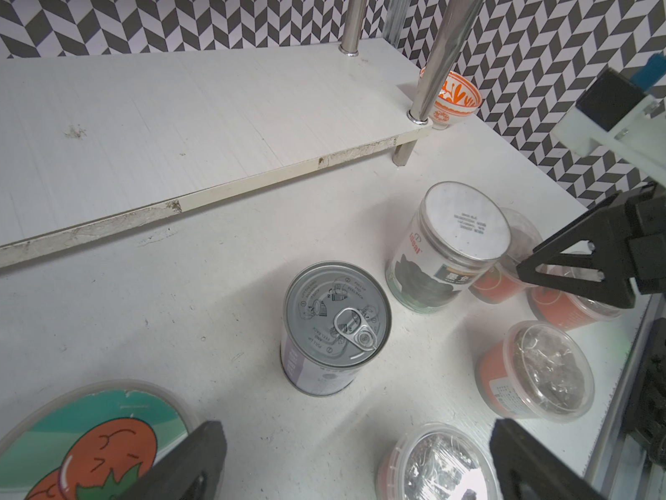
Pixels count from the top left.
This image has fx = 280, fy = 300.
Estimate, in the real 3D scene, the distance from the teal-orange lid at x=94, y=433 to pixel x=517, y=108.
0.736 m
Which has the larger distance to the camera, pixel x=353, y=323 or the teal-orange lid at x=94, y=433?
pixel x=353, y=323
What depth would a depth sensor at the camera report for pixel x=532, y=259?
0.244 m
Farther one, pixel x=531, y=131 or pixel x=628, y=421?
pixel x=531, y=131
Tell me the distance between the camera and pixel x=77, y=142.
0.235 m
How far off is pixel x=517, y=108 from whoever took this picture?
0.565 m
